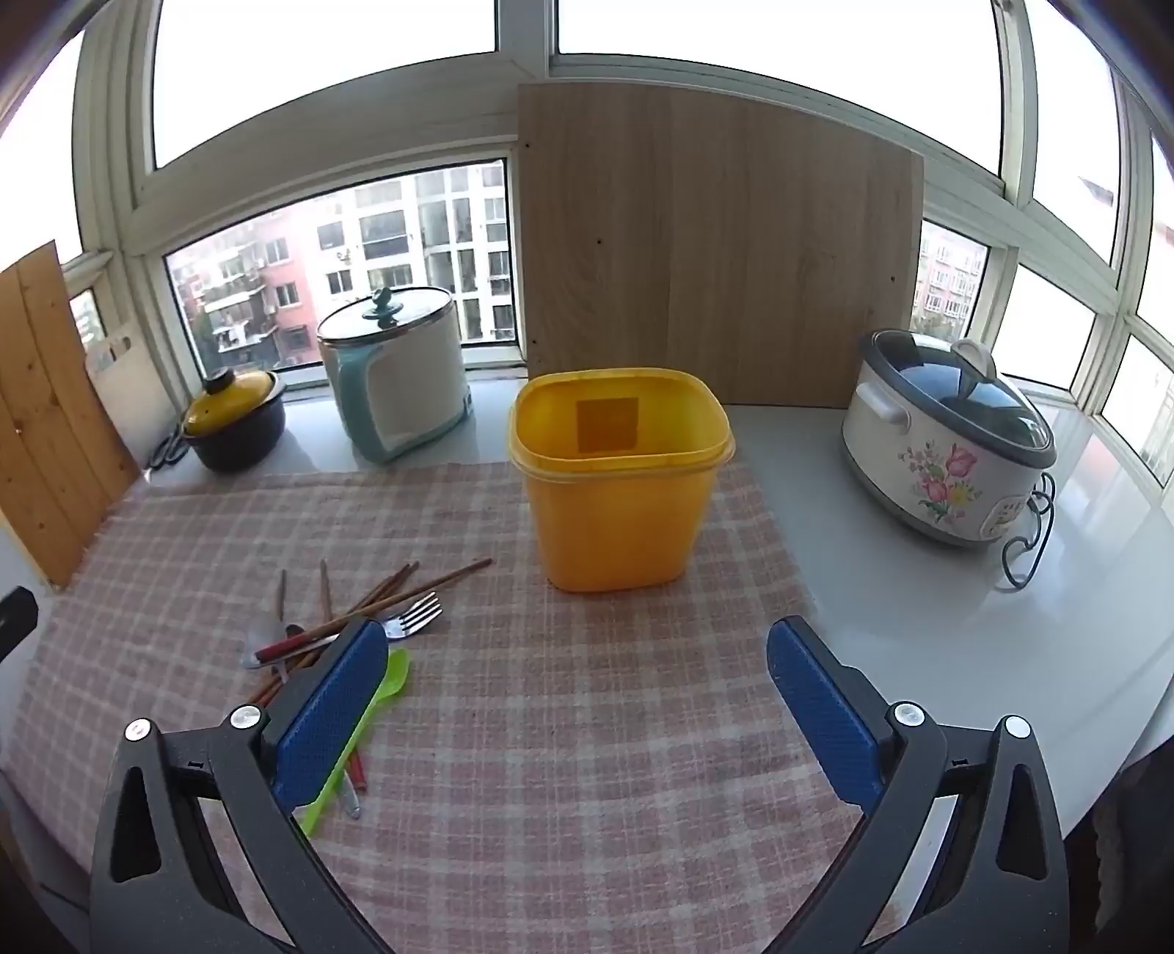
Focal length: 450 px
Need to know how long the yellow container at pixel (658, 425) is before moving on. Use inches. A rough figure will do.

7 in

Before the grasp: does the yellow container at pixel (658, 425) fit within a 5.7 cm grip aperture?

No

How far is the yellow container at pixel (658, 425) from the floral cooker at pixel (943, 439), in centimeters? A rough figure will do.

27 cm

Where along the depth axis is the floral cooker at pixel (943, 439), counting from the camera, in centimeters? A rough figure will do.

31 cm

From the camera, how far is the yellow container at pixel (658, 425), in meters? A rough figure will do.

0.36 m

